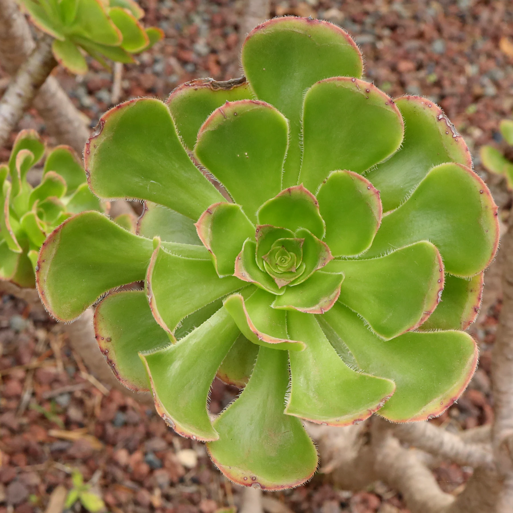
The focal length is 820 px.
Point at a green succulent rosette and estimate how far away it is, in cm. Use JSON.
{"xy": [281, 254], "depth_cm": 37.7}
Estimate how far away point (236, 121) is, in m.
0.34
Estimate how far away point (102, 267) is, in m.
0.36
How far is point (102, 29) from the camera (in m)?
0.43
